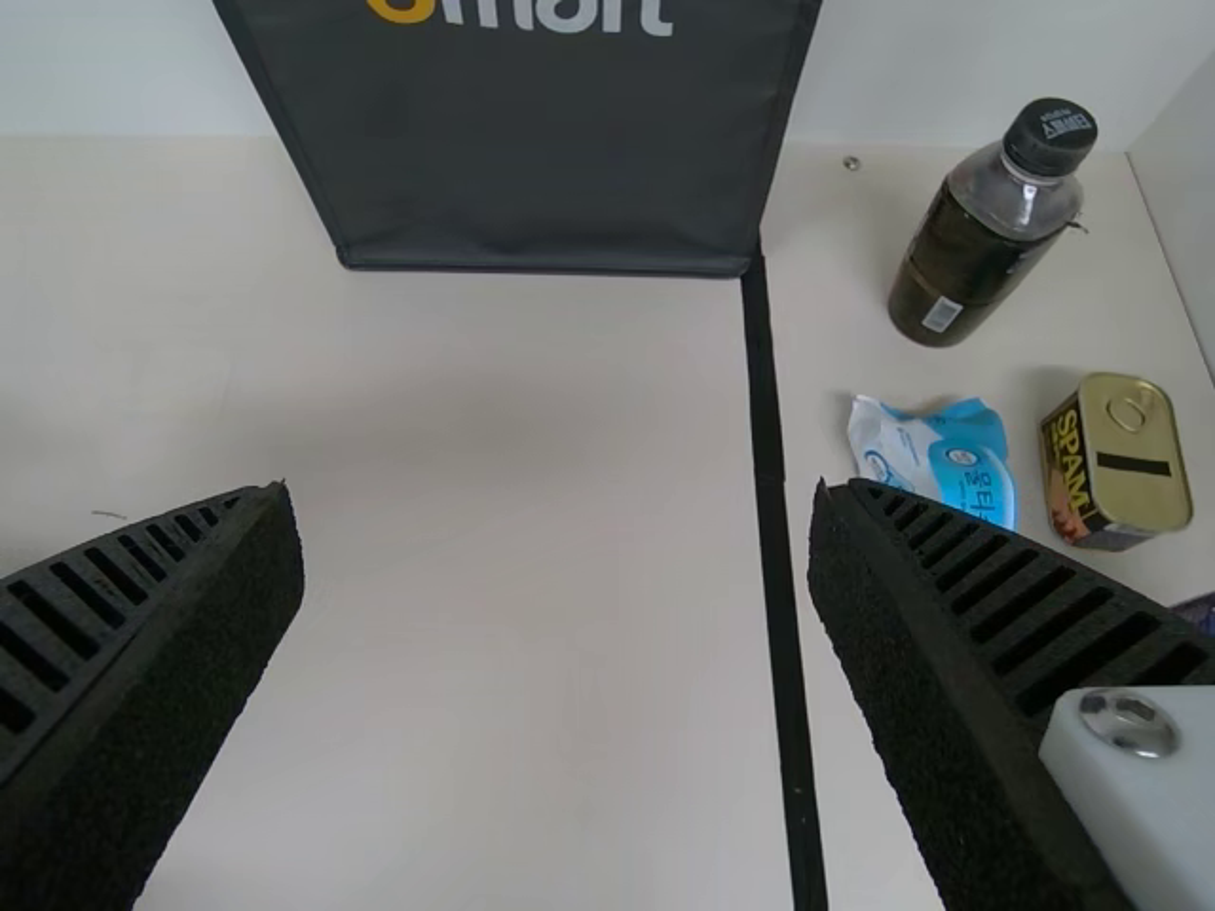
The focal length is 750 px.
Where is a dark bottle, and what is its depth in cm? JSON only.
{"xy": [978, 238], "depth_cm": 43.5}
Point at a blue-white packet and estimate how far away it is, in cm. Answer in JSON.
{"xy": [938, 456], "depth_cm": 43.1}
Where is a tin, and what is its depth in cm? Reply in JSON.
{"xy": [1115, 462], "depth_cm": 44.3}
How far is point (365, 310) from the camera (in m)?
0.529
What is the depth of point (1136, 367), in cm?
52.8
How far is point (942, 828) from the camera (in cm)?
7.3
